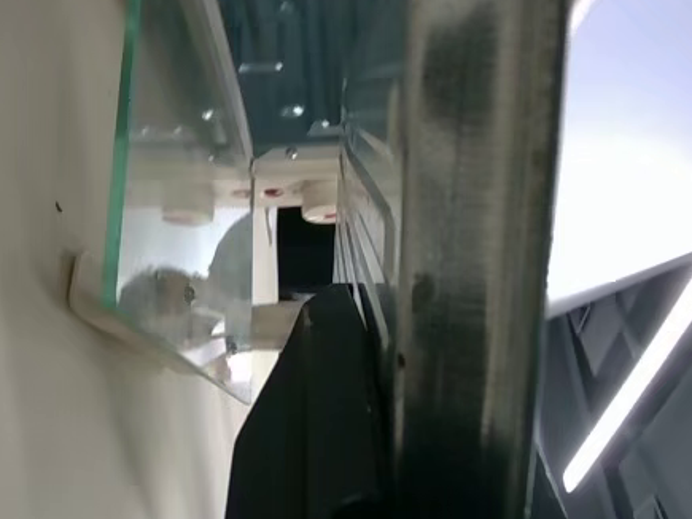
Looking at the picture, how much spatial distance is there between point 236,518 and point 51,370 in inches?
4.68

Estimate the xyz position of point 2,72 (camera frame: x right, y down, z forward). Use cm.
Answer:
(-8.0, -4.4, 13.9)

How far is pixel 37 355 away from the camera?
6.00 inches

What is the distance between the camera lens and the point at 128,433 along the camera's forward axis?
207 mm

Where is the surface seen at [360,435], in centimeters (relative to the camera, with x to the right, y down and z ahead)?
(0.1, 1.7, 6.2)

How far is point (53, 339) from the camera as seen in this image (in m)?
0.159

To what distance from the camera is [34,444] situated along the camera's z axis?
0.149 meters

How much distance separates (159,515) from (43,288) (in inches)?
4.72

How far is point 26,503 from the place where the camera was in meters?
0.146

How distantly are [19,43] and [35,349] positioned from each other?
7.5 centimetres

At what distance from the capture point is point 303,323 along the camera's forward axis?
7.8 cm

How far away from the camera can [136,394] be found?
21.6 cm

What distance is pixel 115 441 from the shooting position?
0.196 metres

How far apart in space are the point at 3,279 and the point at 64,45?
0.069 m

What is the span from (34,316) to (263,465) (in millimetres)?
113

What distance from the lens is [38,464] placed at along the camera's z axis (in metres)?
0.151

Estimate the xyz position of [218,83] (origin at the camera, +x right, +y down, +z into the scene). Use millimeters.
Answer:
(-64, -89, 311)

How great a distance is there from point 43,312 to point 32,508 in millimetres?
48
